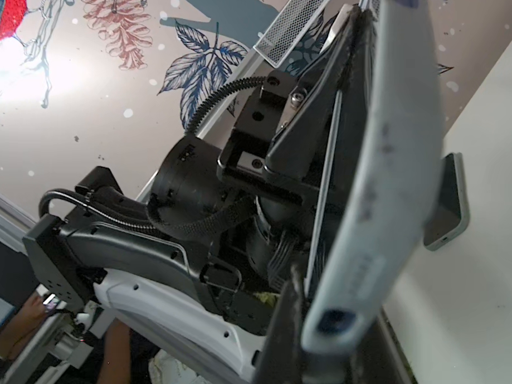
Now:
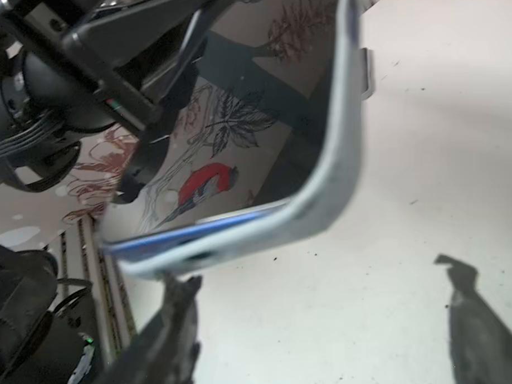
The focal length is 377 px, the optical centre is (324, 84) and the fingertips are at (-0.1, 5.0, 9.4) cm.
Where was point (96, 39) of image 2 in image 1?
[278, 163]
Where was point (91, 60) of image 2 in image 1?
[285, 181]
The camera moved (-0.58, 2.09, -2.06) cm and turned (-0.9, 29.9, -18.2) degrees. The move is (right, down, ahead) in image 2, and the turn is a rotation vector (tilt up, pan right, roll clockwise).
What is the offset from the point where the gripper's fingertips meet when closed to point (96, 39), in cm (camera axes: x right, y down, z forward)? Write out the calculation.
Match in image 1: (278, 163)
Lens distortion: small, but non-square pixels can throw off triangulation
Estimated depth ≈ 15.7 cm
Right of the camera = (x − centre x) × depth ÷ focal length = (96 − 324) × 15.7 ÷ 377 = -9.5 cm
Down from the camera = (y − centre y) × depth ÷ focal length = (39 − 84) × 15.7 ÷ 377 = -1.9 cm
Offset = (right, down, depth) − fingertips = (-9.5, -1.9, 15.7) − (-0.1, 5.0, 9.4) = (-9.4, -6.9, 6.3) cm
Between the fingers? no
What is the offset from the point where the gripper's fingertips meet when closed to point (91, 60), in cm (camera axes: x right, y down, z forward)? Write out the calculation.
Match in image 1: (285, 181)
Lens distortion: small, but non-square pixels can throw off triangulation
Estimated depth ≈ 16.1 cm
Right of the camera = (x − centre x) × depth ÷ focal length = (91 − 324) × 16.1 ÷ 377 = -10.0 cm
Down from the camera = (y − centre y) × depth ÷ focal length = (60 − 84) × 16.1 ÷ 377 = -1.0 cm
Offset = (right, down, depth) − fingertips = (-10.0, -1.0, 16.1) − (-0.1, 5.0, 9.4) = (-9.9, -6.0, 6.7) cm
Between the fingers? no
